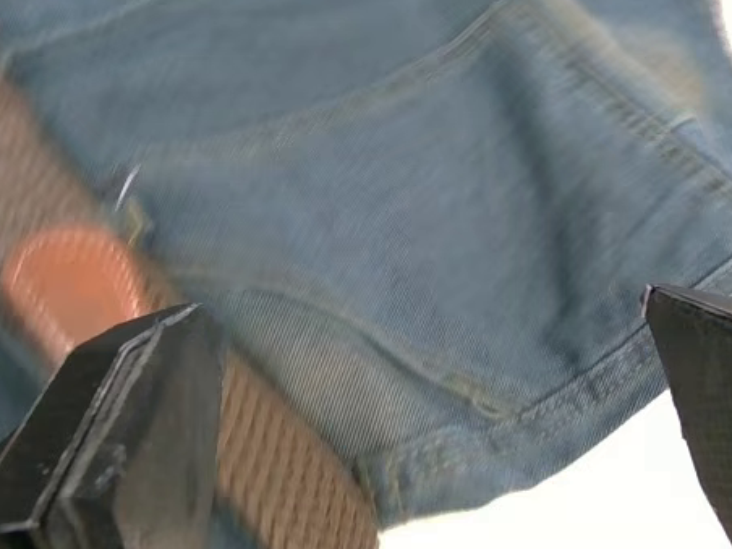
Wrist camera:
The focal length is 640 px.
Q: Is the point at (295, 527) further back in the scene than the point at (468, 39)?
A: nope
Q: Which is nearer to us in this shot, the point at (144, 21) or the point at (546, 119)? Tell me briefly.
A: The point at (144, 21), it seems.
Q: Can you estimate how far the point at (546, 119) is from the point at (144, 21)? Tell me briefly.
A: That's roughly 6.5in.
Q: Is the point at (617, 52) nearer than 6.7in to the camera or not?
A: nope
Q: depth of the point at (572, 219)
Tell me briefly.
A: The camera is 9.8in from the point at (572, 219).
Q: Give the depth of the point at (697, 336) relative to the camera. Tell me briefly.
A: It's roughly 3.3in from the lens.
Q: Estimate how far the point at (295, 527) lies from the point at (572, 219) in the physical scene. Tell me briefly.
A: Best guess: 6.5in.
